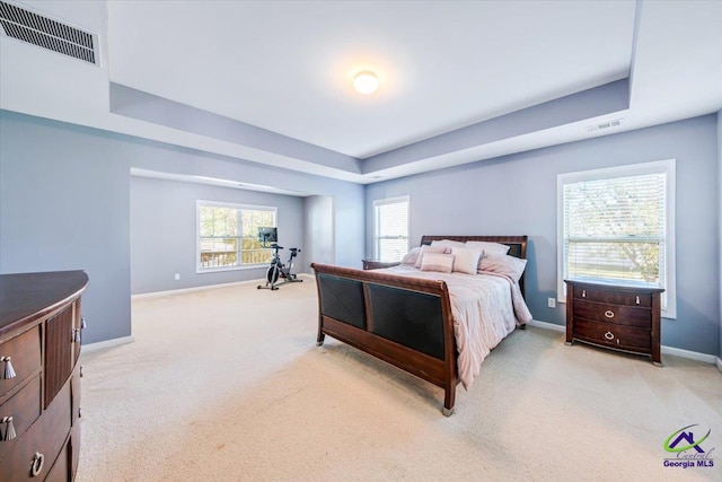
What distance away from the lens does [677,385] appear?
7.52 ft

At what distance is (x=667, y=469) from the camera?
150 centimetres

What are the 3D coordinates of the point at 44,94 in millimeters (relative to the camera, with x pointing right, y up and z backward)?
(-2731, 1266, -2410)

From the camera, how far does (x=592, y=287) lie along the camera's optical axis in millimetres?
2994

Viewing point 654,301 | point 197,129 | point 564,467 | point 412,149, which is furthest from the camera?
point 412,149

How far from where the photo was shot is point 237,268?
690 centimetres

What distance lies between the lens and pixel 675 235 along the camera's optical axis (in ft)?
9.43

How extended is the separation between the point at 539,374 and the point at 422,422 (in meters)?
1.35

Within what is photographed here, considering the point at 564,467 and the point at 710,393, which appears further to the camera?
the point at 710,393

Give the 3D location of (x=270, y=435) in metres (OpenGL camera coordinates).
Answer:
(-0.57, -1.22, -1.76)

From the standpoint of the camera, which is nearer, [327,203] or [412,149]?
[412,149]

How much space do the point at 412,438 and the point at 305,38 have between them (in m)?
2.88

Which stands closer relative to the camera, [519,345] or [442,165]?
[519,345]

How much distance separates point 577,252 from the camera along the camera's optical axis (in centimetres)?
353

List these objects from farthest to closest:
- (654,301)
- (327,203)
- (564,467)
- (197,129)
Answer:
1. (327,203)
2. (197,129)
3. (654,301)
4. (564,467)

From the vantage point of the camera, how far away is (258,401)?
2.11 metres

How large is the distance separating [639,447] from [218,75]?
13.6 ft

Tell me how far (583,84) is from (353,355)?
354 centimetres

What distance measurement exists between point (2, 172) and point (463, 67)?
440 cm

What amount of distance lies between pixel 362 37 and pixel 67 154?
3284 mm

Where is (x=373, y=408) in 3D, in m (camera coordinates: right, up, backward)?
(0.09, -1.21, -2.02)

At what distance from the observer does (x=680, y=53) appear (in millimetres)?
1824

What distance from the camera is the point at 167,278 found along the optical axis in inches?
229
